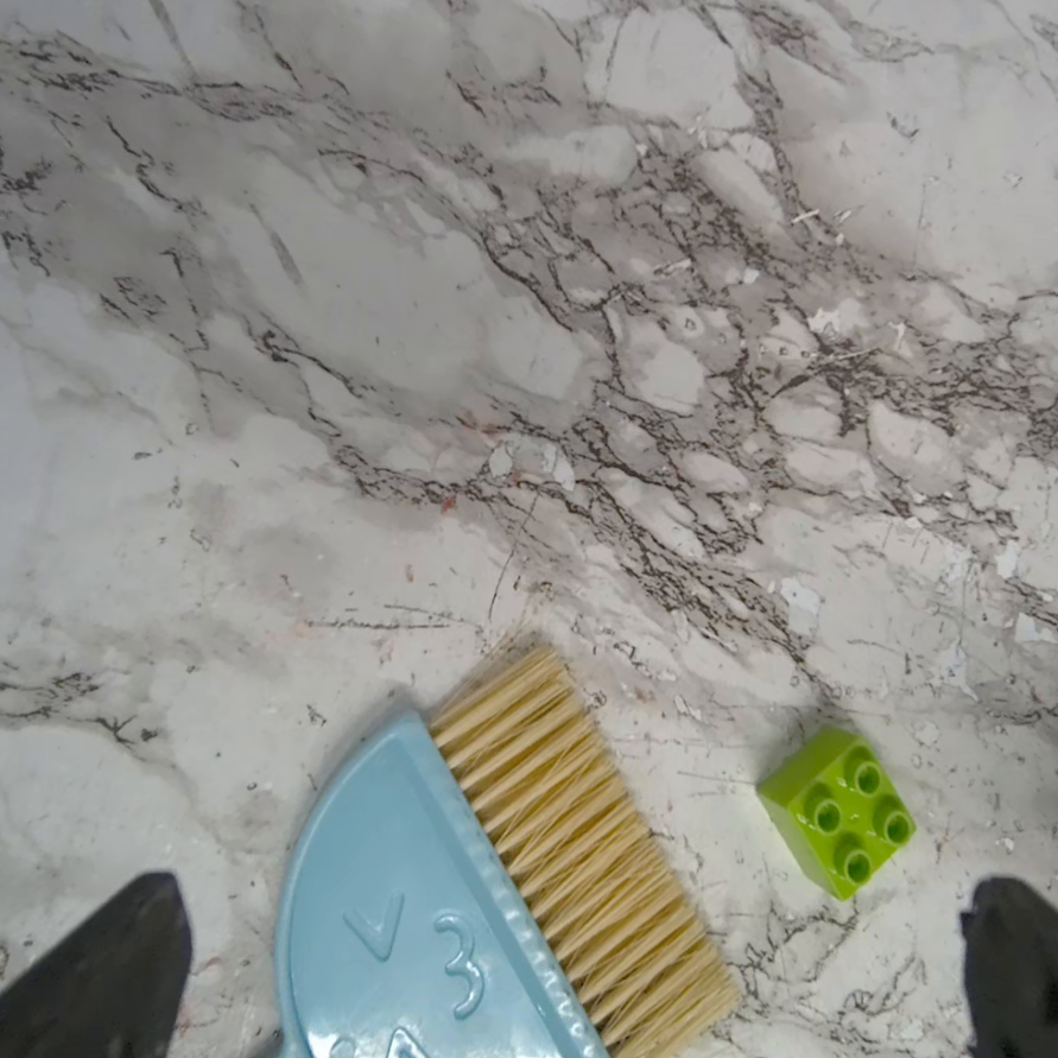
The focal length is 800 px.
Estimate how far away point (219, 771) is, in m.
0.21
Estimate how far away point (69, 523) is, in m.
0.21
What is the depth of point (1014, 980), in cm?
8.0
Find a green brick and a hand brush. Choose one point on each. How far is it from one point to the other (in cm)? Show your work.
Green brick: at (832, 800), depth ~ 22.8 cm
Hand brush: at (500, 968), depth ~ 21.6 cm
Difference in the image plane ~ 10.1 cm
Depth difference = 22.8 - 21.6 = 1.2 cm
Total distance = sqrt(difference in the image plane**2 + depth difference**2) = sqrt(10.1**2 + 1.2**2) = 10.2 cm
